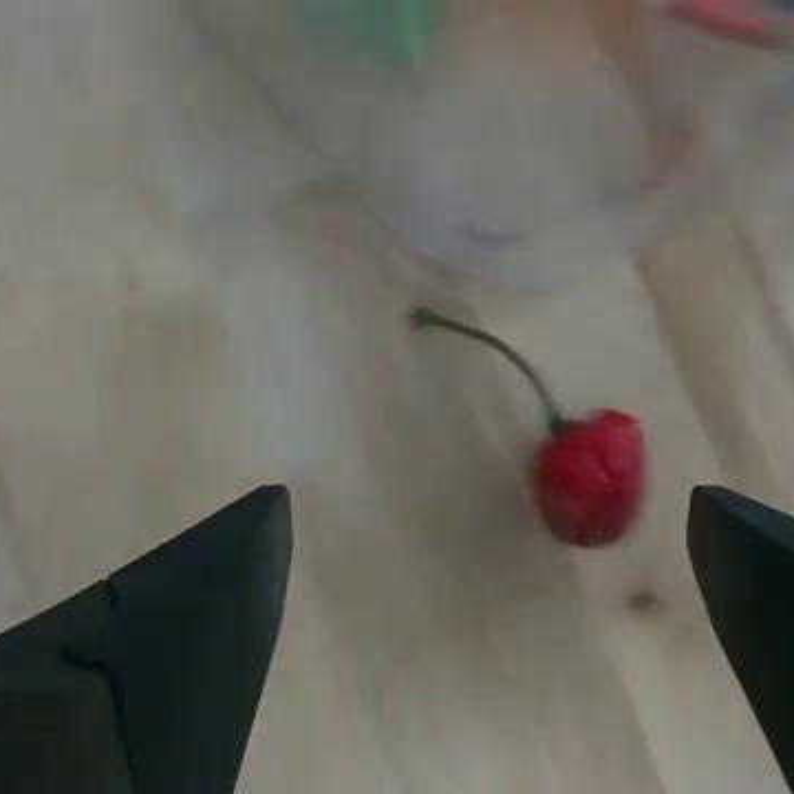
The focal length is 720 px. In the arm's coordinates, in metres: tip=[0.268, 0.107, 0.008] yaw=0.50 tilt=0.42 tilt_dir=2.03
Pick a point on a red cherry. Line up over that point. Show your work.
Red cherry: at (589, 477)
Where the gripper would land: (498, 504)
Error right in the image ≈ 0.014 m
Error up in the image ≈ 0.006 m
Image right, in the arm's axes = (cos(yaw), sin(yaw)) = (cos(0.50), sin(0.50)) = (0.878, 0.479)
Image up, in the arm's axes = (-sin(yaw), cos(yaw)) = (-0.479, 0.878)
Move = error right × image right + error up × image up = 0.014 × (0.878, 0.479) + 0.006 × (-0.479, 0.878) = (0.009, 0.012) m
Goal = tip + move = (0.268, 0.107) + (0.009, 0.012) = (0.277, 0.119) m
Distance to move = √(0.009² + 0.012²) = 0.015 m
Already lined up (within 0.02 m)? 0.015 < 0.02, so yes
